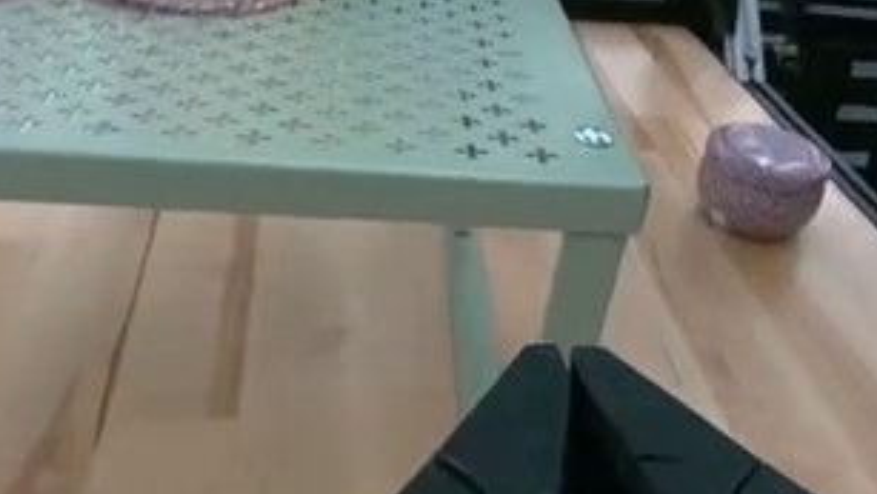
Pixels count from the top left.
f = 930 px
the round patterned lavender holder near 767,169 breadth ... 60 mm
